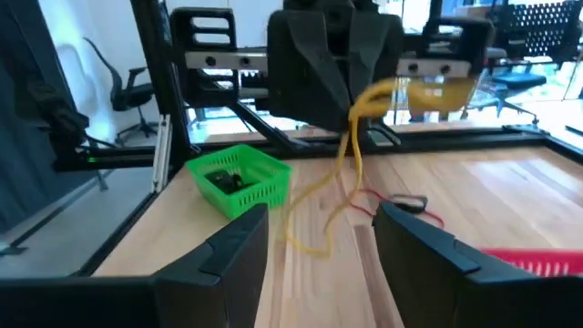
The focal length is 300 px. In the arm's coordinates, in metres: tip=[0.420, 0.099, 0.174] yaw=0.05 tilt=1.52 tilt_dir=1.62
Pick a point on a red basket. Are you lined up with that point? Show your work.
Red basket: at (547, 263)
Spot straight below the gripper: below the picture
Error right in the picture ≈ 0.199 m
Error up in the picture ≈ 0.107 m
Picture right, in the arm's axes = (cos(yaw), sin(yaw)) = (cos(0.05), sin(0.05)) = (0.999, 0.050)
Picture up, in the arm's axes = (-sin(yaw), cos(yaw)) = (-0.050, 0.999)
Move = error right × picture right + error up × picture up = 0.199 × (0.999, 0.050) + 0.107 × (-0.050, 0.999) = (0.193, 0.117) m
Target = tip + move = (0.420, 0.099) + (0.193, 0.117) = (0.613, 0.216) m
Distance to move = √(0.193² + 0.117²) = 0.226 m
Lined up (within 0.02 m)? 0.226 ≥ 0.02, so no
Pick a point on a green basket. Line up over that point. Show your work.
Green basket: at (258, 169)
Spot straight below the gripper: below the picture
Error right in the picture ≈ -0.089 m
Error up in the picture ≈ 0.371 m
Picture right, in the arm's axes = (cos(yaw), sin(yaw)) = (cos(0.05), sin(0.05)) = (0.999, 0.050)
Picture up, in the arm's axes = (-sin(yaw), cos(yaw)) = (-0.050, 0.999)
Move = error right × picture right + error up × picture up = -0.089 × (0.999, 0.050) + 0.371 × (-0.050, 0.999) = (-0.107, 0.366) m
Target = tip + move = (0.420, 0.099) + (-0.107, 0.366) = (0.313, 0.465) m
Distance to move = √((-0.107)² + 0.366²) = 0.381 m
Lined up before the move (within 0.02 m)? 0.381 ≥ 0.02, so no
